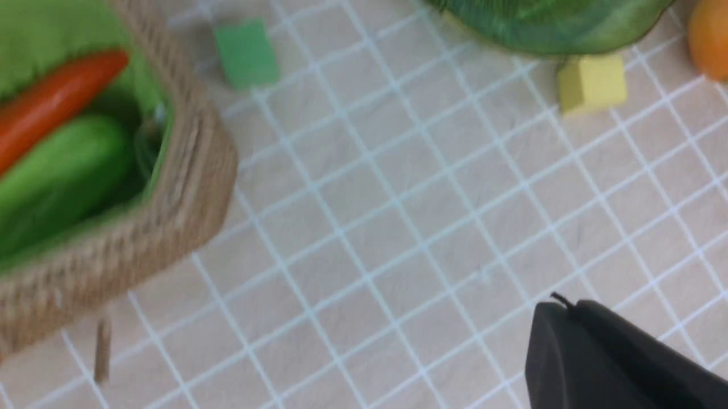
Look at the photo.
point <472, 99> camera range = 39.4 cm
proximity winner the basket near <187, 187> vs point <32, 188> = the basket near <187, 187>
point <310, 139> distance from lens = 37.4 cm
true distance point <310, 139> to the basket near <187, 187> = 14.1 cm
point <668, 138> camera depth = 41.3 cm
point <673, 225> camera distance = 40.5 cm
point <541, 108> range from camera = 40.0 cm
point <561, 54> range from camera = 37.1 cm
